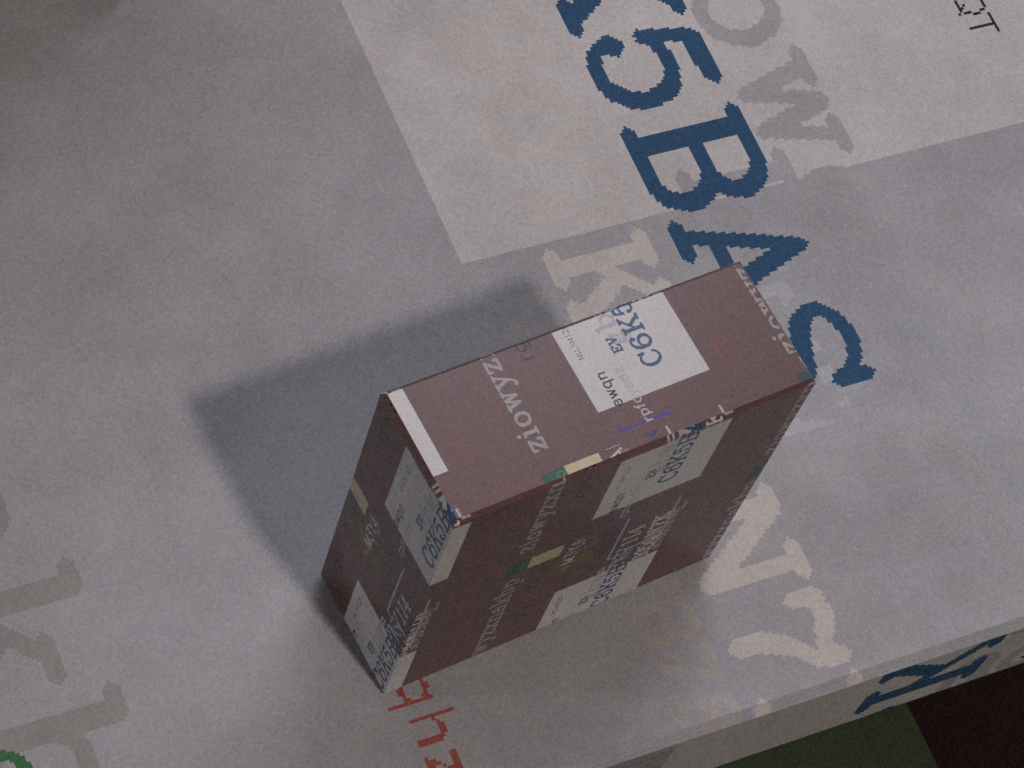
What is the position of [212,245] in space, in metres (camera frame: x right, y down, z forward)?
(-0.064, -0.030, 0.574)

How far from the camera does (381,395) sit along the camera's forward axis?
0.48m

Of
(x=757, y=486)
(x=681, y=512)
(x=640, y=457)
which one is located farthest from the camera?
(x=757, y=486)

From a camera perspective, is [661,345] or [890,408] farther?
[890,408]

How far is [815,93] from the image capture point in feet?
2.06

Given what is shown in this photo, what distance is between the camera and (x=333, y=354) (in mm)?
567

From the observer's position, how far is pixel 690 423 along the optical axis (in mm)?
486

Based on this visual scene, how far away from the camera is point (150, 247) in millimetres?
570

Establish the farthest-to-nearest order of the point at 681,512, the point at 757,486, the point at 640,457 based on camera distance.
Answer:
the point at 757,486, the point at 681,512, the point at 640,457

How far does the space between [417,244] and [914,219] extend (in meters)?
0.12

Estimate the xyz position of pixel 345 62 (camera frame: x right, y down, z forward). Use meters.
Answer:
(-0.037, -0.072, 0.605)

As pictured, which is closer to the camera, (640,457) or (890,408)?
(640,457)

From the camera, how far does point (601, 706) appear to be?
53.9 cm

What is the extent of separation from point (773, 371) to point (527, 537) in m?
0.06

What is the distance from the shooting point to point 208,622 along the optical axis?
0.53 m

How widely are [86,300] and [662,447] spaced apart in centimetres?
14.1

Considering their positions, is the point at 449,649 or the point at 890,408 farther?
the point at 890,408

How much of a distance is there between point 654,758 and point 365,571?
75 mm

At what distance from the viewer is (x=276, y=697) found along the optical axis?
20.69 inches

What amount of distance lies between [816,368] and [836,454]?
0.02 m

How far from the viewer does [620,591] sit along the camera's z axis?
0.55 m

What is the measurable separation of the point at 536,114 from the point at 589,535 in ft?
0.44

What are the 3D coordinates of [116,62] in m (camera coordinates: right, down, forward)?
(-0.087, -0.071, 0.592)
